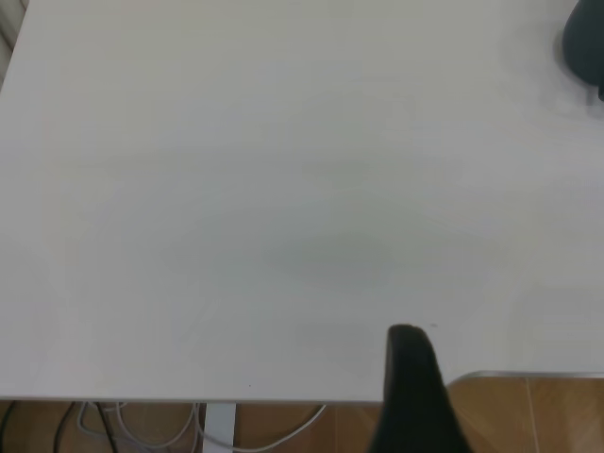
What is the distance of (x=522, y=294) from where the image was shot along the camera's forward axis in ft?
1.566

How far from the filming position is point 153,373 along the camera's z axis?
1.505ft

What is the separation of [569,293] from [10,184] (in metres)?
0.499

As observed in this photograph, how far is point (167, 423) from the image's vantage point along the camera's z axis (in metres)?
1.258

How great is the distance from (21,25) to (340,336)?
516mm

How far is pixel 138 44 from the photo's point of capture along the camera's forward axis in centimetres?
60.3

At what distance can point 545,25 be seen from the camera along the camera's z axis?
59.9 cm

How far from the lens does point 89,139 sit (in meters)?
0.555

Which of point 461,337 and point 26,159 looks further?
point 26,159

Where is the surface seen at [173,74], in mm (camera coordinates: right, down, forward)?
(-136, -161, 585)

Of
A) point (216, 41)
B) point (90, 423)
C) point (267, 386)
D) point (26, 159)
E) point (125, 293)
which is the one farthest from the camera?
point (90, 423)

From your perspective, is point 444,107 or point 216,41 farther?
point 216,41

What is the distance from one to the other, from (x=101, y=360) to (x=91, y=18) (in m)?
0.371

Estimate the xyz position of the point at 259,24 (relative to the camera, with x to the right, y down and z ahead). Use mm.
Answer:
(-52, -220, 611)

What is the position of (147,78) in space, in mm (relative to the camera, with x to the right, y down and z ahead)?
(-161, -155, 584)

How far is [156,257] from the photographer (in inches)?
19.72

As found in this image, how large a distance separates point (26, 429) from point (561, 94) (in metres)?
1.235

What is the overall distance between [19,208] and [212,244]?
18.1cm

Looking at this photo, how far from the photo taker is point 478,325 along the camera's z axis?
1.534 feet

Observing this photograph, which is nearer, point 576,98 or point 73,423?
point 576,98

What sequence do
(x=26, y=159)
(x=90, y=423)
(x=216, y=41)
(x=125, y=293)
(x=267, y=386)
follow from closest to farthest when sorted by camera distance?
(x=267, y=386) → (x=125, y=293) → (x=26, y=159) → (x=216, y=41) → (x=90, y=423)

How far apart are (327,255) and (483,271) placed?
0.433 ft

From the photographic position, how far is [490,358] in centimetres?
45.6
